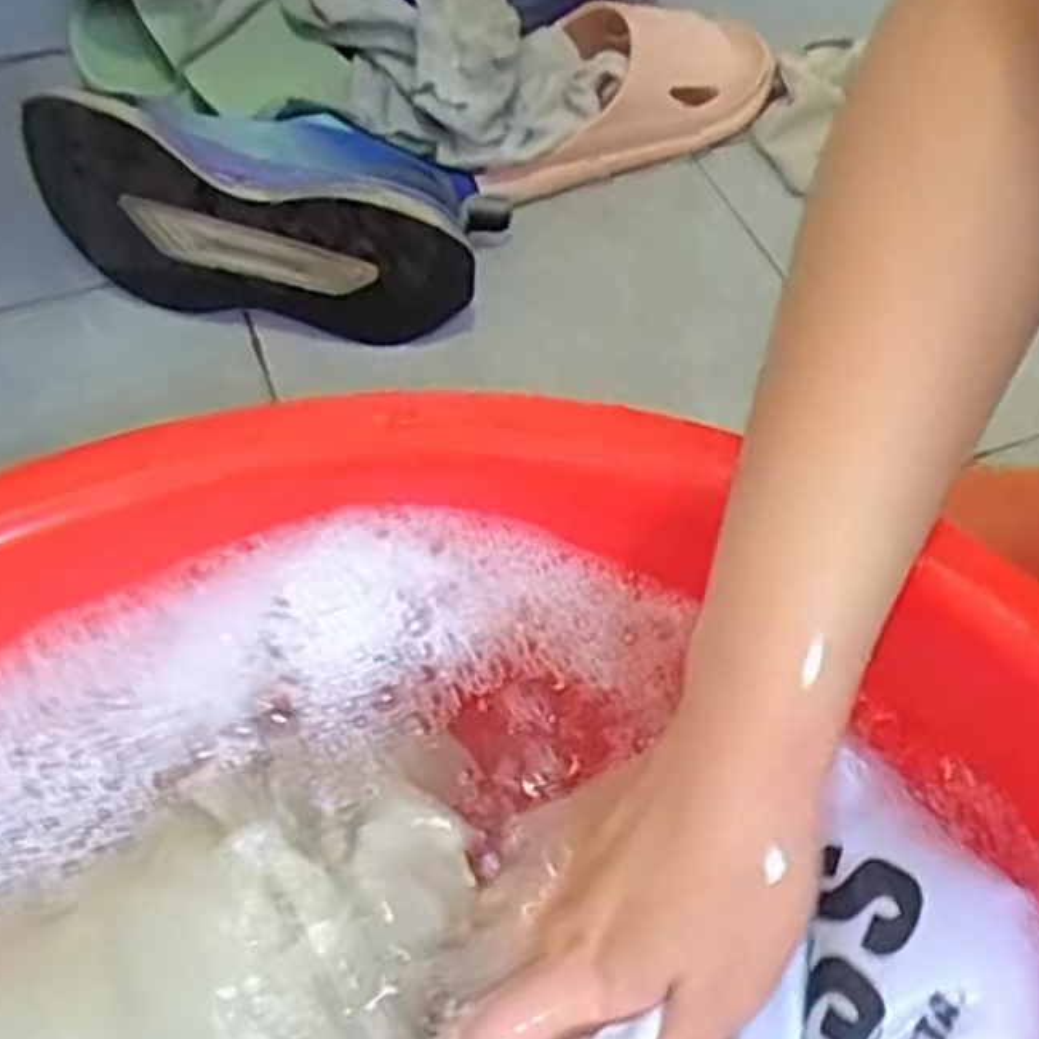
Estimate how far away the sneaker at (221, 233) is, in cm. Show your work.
Edge pixels: (34, 181), (473, 253)
Actual span across the view ≈ 24.9 cm
Span in pixels = √((473 − 34)² + (253 − 181)²) = 445 px
Focal length ≈ 1110 px
Depth = focal length × actual span ÷ span in pixels = 1110 × 24.9 ÷ 445 = 62.1 cm
